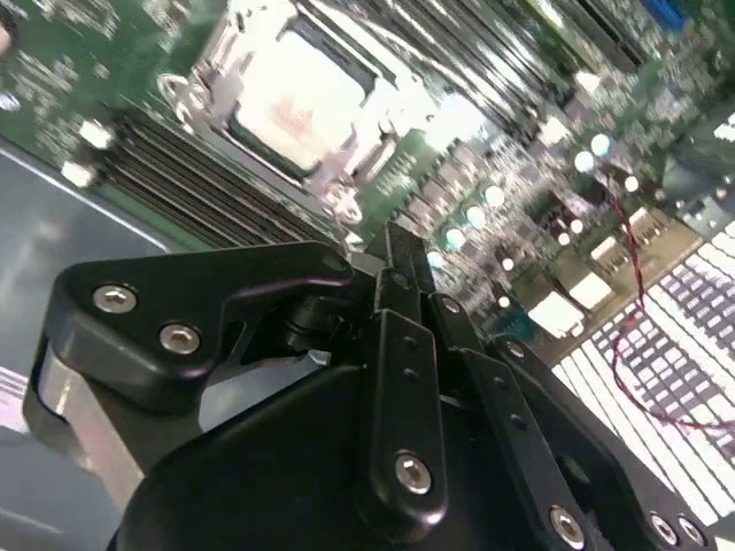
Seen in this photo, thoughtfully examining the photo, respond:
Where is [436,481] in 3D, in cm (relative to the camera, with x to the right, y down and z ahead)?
(1.0, 2.9, 6.4)

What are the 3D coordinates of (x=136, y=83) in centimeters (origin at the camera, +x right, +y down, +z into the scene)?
(-9.7, -8.0, 19.0)

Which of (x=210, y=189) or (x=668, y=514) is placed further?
(x=210, y=189)

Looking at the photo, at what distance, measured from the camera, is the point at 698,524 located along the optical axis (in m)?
0.082

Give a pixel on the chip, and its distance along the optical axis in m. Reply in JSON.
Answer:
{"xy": [300, 111], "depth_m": 0.189}

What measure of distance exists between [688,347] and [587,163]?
86 millimetres

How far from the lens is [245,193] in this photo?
0.696 ft

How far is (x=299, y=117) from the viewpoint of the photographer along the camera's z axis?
0.190 meters

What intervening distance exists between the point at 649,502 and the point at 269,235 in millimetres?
183

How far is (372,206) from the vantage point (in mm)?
218

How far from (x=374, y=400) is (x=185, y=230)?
0.177 m

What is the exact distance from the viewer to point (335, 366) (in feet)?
0.289

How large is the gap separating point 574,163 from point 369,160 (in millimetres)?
95

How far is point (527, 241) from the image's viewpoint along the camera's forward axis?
0.753 feet

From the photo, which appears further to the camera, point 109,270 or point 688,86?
point 688,86

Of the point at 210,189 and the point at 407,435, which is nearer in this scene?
the point at 407,435

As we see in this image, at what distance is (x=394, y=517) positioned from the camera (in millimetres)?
58

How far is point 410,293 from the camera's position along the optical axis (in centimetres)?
11.9
